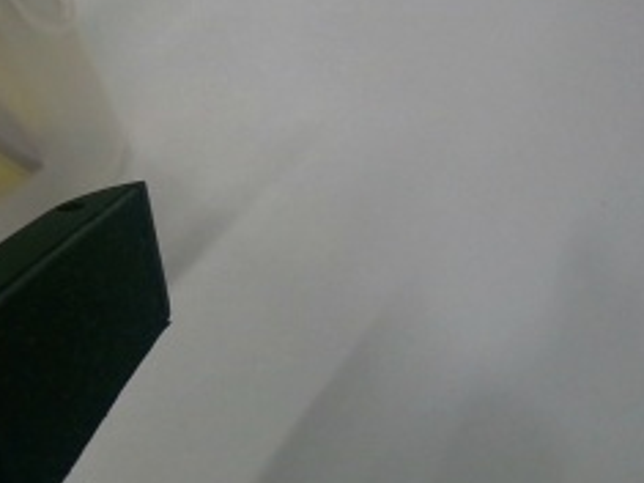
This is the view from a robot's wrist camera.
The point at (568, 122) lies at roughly 0.171 metres from the camera.
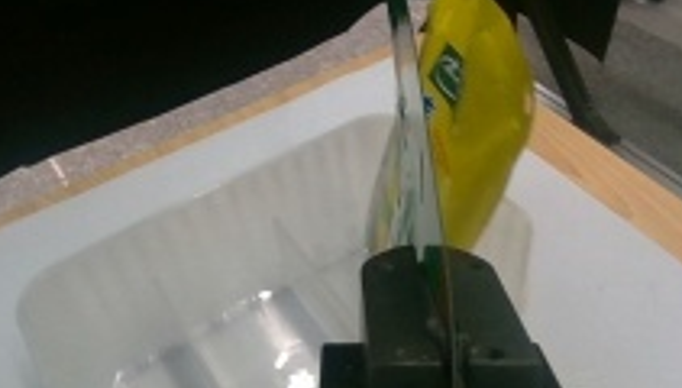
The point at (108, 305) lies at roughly 0.379 metres from the camera.
